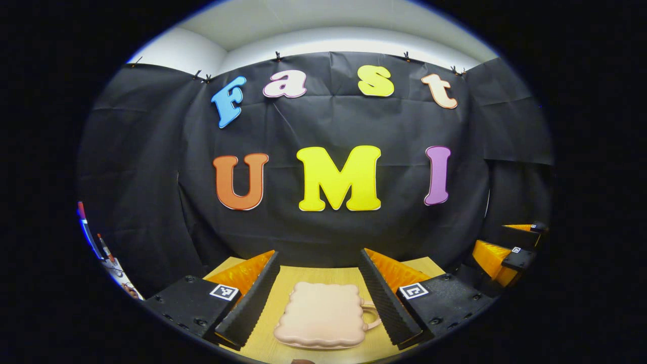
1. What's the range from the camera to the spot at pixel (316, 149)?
63.3cm
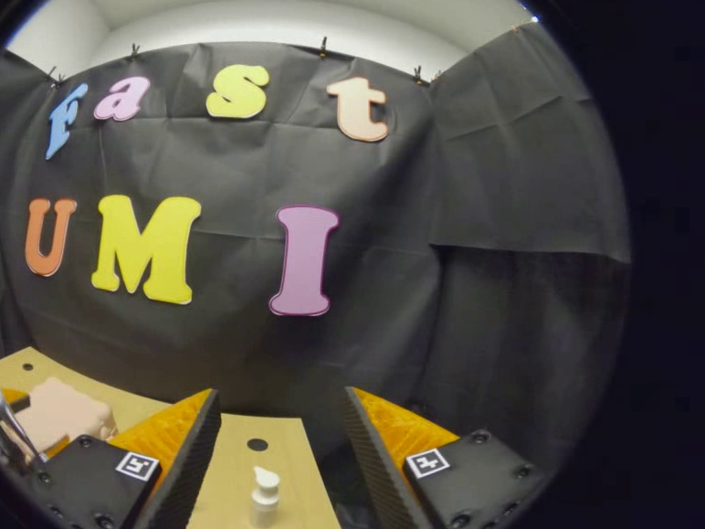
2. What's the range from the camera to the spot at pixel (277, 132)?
73.0cm
